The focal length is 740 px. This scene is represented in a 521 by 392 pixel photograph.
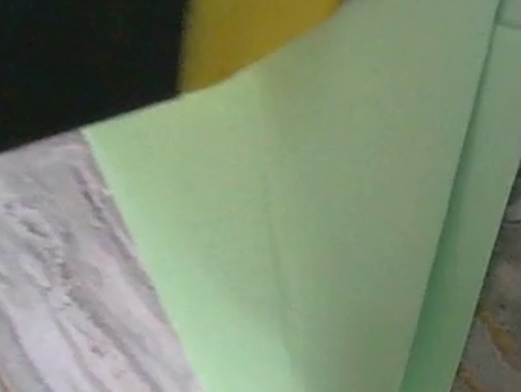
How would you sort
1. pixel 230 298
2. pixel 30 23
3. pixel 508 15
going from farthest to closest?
pixel 230 298
pixel 508 15
pixel 30 23

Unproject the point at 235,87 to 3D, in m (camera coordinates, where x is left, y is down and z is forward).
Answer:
(0.004, -0.016, 0.111)

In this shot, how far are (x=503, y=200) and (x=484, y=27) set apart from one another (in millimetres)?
21

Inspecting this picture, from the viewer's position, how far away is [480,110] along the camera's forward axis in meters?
0.093

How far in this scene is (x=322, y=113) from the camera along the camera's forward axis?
10.4 centimetres

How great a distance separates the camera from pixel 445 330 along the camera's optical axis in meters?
0.101

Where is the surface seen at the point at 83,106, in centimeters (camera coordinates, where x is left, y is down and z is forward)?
(1.5, -0.8, 6.2)

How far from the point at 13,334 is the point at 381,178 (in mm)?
93

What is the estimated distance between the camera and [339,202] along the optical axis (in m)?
0.106

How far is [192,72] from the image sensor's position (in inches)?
2.64

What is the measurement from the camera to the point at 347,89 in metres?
0.101

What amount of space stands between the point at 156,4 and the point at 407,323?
2.36 inches

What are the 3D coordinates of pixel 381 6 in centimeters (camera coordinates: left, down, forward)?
(-1.5, -2.4, 9.7)

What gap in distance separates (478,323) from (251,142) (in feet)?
0.134

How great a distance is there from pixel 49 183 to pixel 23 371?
45 mm

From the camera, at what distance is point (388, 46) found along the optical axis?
0.097 m

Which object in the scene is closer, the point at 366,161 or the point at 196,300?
the point at 366,161

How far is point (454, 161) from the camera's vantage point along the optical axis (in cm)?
9.6

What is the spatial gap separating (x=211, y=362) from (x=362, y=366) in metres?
0.028

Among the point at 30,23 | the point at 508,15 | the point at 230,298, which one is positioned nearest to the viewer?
the point at 30,23

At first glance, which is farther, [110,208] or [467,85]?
[110,208]

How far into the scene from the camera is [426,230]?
99 mm

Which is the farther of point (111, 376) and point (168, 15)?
point (111, 376)
